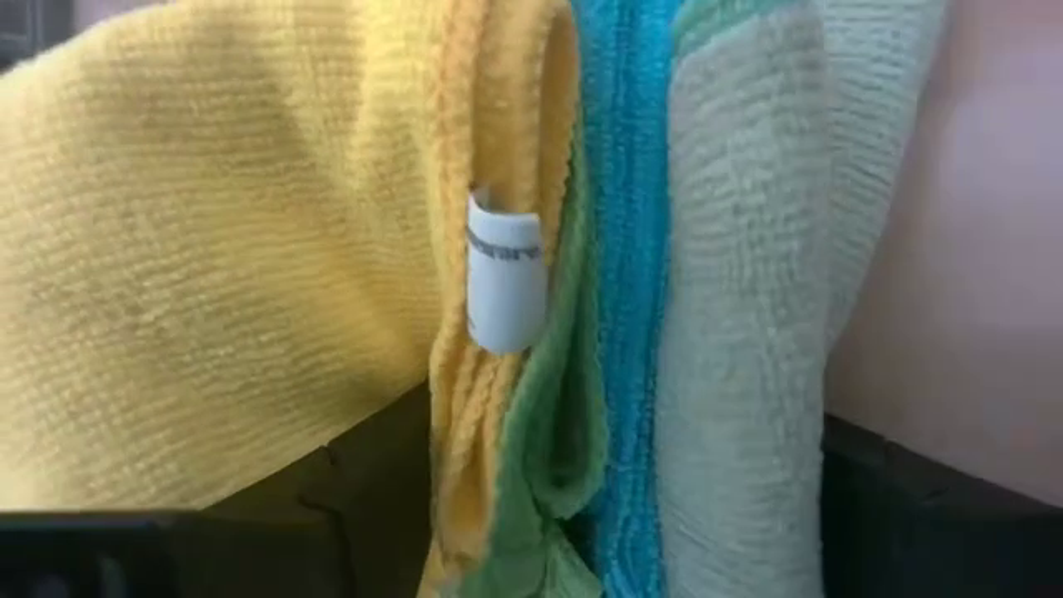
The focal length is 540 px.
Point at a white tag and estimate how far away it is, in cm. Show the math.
Position in the image: (504, 273)
Endpoints: (506, 353), (509, 213)
Size in pixels = sqrt((509 - 506)**2 + (353 - 213)**2) = 140 px
Actual size ~ 1.9 cm
Depth = focal length * actual size / size in pixels = 540 * 1.9 / 140 = 7.3 cm
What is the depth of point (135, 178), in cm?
8.7
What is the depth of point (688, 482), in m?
0.078
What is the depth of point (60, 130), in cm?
8.4
